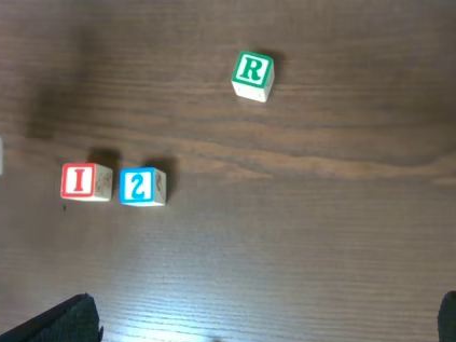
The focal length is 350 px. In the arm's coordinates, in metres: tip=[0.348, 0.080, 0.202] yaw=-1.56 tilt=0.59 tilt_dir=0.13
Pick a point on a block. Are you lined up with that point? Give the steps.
Block: pixel (252, 74)
Going straight down, the gripper lands at: (283, 270)
Error right in the picture ≈ -0.024 m
Error up in the picture ≈ 0.164 m
Picture right, in the arm's axes = (cos(yaw), sin(yaw)) = (cos(-1.56), sin(-1.56)) = (0.011, -1.000)
Picture up, in the arm's axes = (-sin(yaw), cos(yaw)) = (1.000, 0.011)
Move = error right × picture right + error up × picture up = -0.024 × (0.011, -1.000) + 0.164 × (1.000, 0.011) = (0.164, 0.026) m
Goal = tip + move = (0.348, 0.080) + (0.164, 0.026) = (0.512, 0.106) m
Distance to move = √(0.164² + 0.026²) = 0.166 m
Lined up (within 0.02 m)? 0.166 ≥ 0.02, so no
